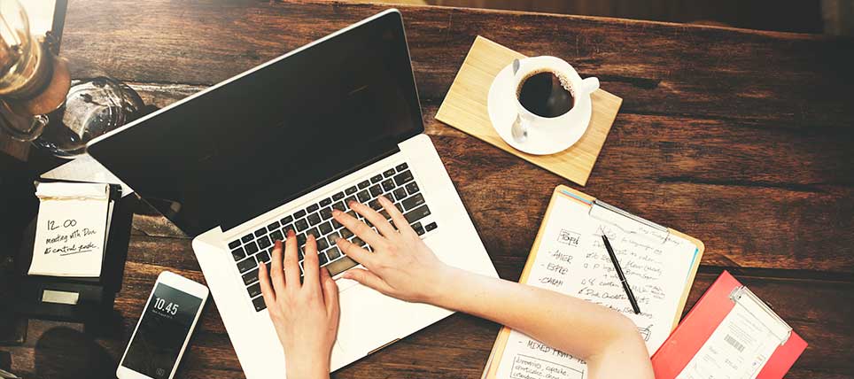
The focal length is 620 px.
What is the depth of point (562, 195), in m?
0.829
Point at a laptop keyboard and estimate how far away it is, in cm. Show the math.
Pixel: (328, 225)
Endpoints: (236, 264), (418, 186)
Size in pixels = sqrt((418 - 236)^2 + (264 - 186)^2) = 198 px
Real size: about 26.0 cm
Depth = focal length * real size / size in pixels = 620 * 26.0 / 198 = 81.4 cm
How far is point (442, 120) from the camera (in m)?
0.844
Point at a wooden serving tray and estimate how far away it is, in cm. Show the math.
Pixel: (480, 126)
Endpoints: (454, 80), (599, 150)
Size in pixels = sqrt((599 - 454)^2 + (150 - 80)^2) = 161 px
Real size: about 22.3 cm
Depth = focal length * real size / size in pixels = 620 * 22.3 / 161 = 85.9 cm
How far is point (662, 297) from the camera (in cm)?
81.2
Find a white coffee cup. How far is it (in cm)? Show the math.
Pixel: (568, 84)
Endpoints: (512, 129), (578, 73)
Size in pixels = sqrt((578 - 512)^2 + (129 - 73)^2) = 87 px
Real size: about 11.1 cm
Depth = focal length * real size / size in pixels = 620 * 11.1 / 87 = 79.1 cm
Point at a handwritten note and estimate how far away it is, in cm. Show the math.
Pixel: (71, 229)
Endpoints: (60, 275), (81, 183)
Size in pixels = sqrt((81 - 60)^2 + (275 - 183)^2) = 94 px
Real size: about 12.1 cm
Depth = focal length * real size / size in pixels = 620 * 12.1 / 94 = 79.8 cm
